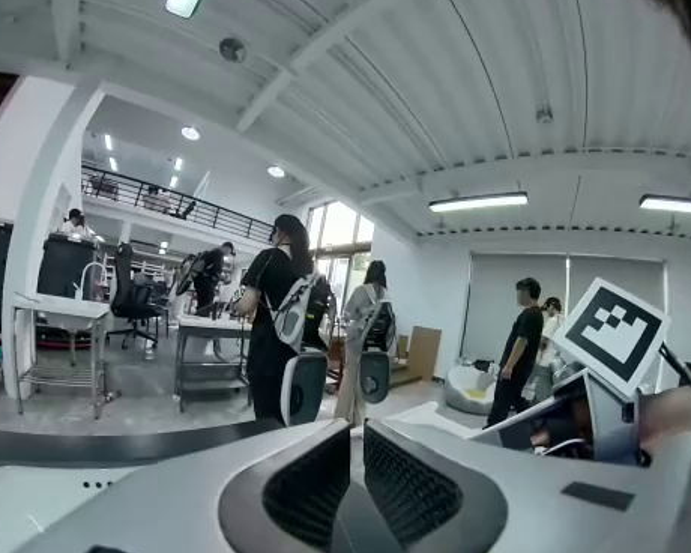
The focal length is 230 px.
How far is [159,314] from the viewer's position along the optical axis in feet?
7.367

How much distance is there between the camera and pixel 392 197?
116.08 inches

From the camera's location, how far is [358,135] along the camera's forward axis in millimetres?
2242

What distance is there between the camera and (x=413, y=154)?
234.1 centimetres

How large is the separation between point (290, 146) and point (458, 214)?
8.636ft

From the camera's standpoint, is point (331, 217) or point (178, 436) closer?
point (178, 436)

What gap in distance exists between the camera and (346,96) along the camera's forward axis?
5.789 feet

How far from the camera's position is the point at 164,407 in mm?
1415

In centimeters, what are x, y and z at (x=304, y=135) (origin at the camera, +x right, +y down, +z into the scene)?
(-45.8, -156.6, 235.8)

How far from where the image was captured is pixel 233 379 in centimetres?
203.0

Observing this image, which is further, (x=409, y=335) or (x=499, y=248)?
(x=409, y=335)

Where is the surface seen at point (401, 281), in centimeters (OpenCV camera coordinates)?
(115.7, 9.7, 460.0)

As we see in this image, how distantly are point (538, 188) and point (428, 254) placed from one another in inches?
93.23

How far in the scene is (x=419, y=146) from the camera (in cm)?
218.8

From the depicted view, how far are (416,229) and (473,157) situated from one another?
7.329ft

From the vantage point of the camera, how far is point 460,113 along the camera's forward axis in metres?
1.655

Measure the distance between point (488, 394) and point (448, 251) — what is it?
262.5 cm

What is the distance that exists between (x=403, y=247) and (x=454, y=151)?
2.693 m

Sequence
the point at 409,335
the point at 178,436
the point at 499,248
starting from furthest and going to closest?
the point at 409,335 > the point at 499,248 > the point at 178,436

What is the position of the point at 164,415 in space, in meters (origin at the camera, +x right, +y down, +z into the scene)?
(-1.453, 1.044, 1.321)

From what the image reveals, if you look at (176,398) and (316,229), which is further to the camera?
(316,229)

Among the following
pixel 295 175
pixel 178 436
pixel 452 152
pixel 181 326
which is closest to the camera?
pixel 178 436

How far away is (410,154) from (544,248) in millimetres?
2734
